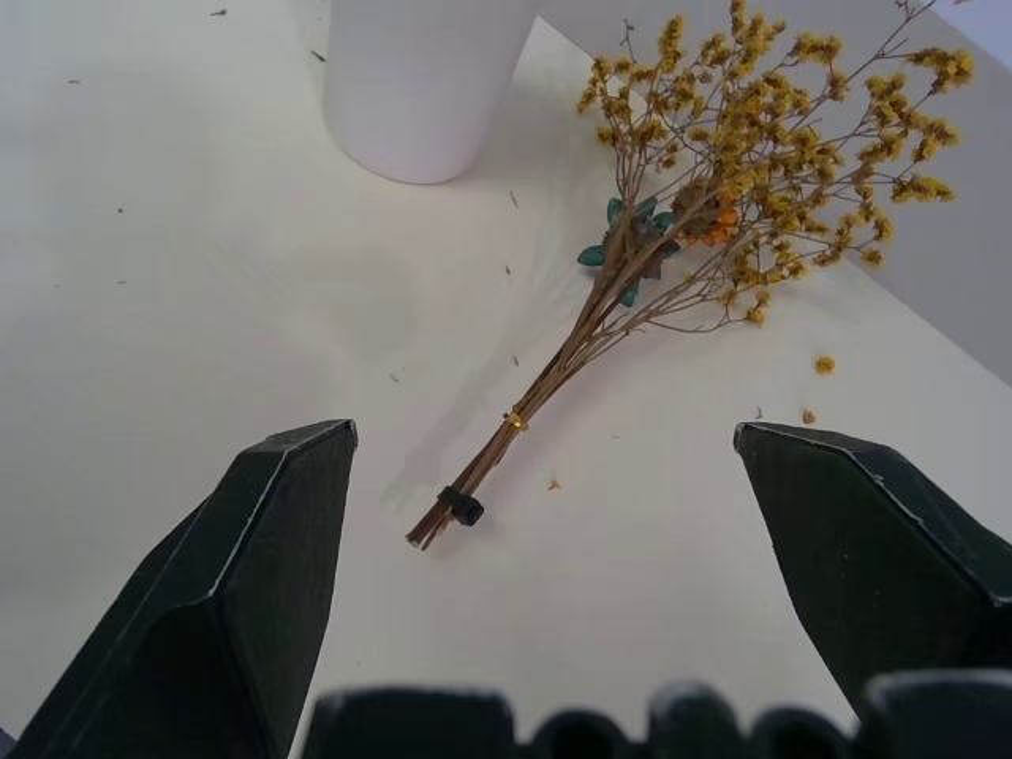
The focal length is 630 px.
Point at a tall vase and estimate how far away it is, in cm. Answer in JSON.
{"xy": [388, 54], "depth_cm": 23.7}
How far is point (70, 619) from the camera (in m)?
0.18
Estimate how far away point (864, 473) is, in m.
0.07
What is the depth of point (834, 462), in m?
0.08
